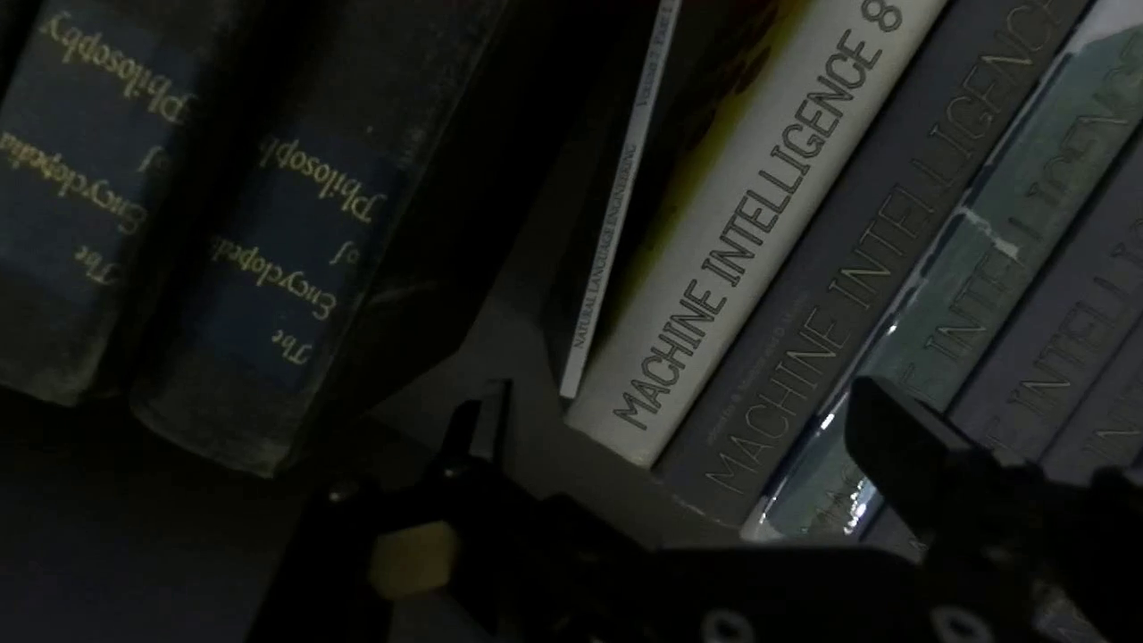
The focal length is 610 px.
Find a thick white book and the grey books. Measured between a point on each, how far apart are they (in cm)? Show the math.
Thick white book: at (745, 232), depth ≈ 22.5 cm
Grey books: at (879, 251), depth ≈ 22.0 cm
Difference across the image ≈ 4.7 cm
Depth difference = 22.5 − 22.0 = 0.5 cm
Total distance = √(difference across the image² + depth difference²) = √(4.7² + 0.5²) = 4.7 cm
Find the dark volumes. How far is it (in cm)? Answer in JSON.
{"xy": [304, 223], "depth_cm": 15.2}
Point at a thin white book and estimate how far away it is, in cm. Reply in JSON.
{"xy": [618, 206], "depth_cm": 20.4}
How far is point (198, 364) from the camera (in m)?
0.156
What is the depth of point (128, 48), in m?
0.134
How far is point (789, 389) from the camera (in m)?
0.227
